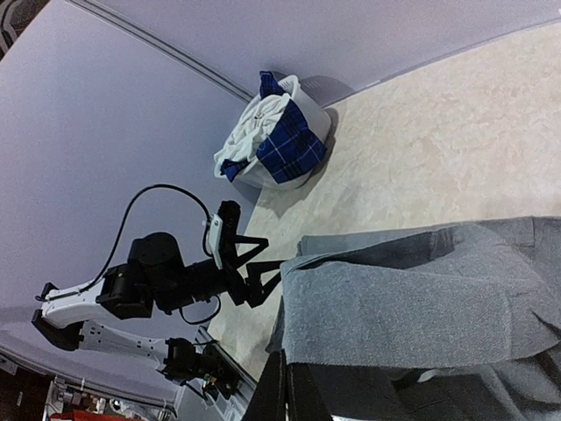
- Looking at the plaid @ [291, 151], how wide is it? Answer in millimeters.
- Just about 129 mm.
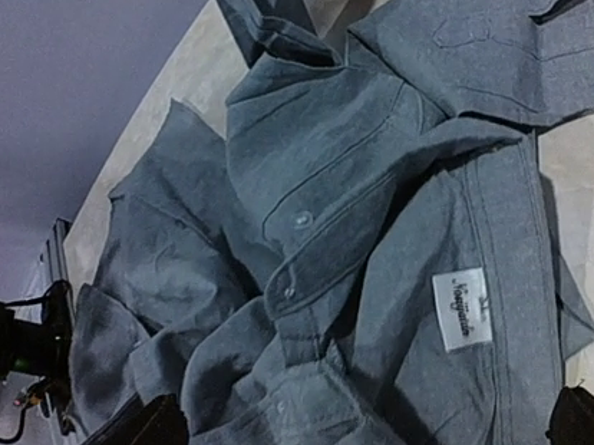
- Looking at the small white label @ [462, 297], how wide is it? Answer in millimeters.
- Just about 21 mm.
